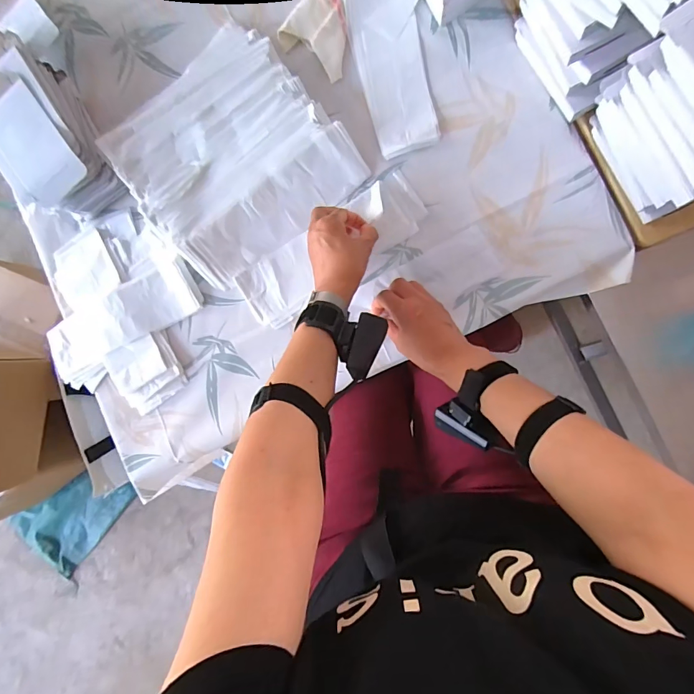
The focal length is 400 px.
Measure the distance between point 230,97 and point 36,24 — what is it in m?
0.318

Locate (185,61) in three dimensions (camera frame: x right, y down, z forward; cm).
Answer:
(-24.3, -43.0, 61.1)

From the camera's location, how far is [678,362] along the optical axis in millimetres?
565

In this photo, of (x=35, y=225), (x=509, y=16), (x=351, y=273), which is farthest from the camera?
(x=35, y=225)

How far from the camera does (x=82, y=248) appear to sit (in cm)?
61.1

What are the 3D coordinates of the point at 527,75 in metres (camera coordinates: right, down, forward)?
(0.241, -0.362, 0.540)

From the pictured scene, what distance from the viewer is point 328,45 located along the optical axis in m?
0.577

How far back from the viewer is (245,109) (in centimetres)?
55.5

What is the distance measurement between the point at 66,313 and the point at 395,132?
1.847ft

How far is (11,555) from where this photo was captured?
124.2cm

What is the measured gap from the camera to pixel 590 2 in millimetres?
443

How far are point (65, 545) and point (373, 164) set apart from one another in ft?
4.519

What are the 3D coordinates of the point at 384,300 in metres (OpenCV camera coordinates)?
(0.047, -0.058, 0.508)

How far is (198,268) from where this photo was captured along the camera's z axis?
57.8 cm

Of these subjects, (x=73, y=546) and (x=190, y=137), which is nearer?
(x=190, y=137)

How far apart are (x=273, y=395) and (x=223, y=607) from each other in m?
0.171

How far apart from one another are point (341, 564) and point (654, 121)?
584mm

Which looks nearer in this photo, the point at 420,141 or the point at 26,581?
the point at 420,141

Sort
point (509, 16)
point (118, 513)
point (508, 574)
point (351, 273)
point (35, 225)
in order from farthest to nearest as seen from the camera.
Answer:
point (118, 513) > point (35, 225) > point (509, 16) > point (351, 273) > point (508, 574)

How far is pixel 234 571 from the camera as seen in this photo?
25.7 centimetres

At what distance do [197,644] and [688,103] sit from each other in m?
0.586

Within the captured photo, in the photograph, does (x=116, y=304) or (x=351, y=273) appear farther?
(x=116, y=304)

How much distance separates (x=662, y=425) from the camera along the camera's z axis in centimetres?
56.2
